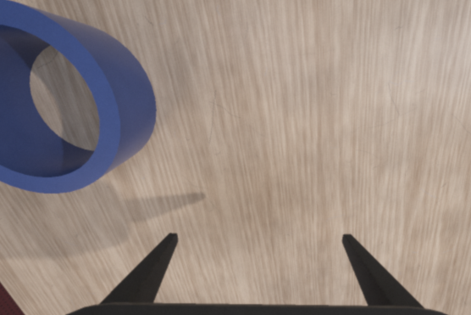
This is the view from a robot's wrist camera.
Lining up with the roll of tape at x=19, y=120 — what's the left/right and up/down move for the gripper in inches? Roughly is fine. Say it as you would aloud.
left six inches, up two inches
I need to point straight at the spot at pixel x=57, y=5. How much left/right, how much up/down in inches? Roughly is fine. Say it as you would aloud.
left five inches, up five inches
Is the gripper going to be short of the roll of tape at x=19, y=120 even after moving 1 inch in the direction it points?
yes
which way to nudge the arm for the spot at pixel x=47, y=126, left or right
left
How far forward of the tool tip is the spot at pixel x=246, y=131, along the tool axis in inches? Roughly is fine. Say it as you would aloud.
three inches
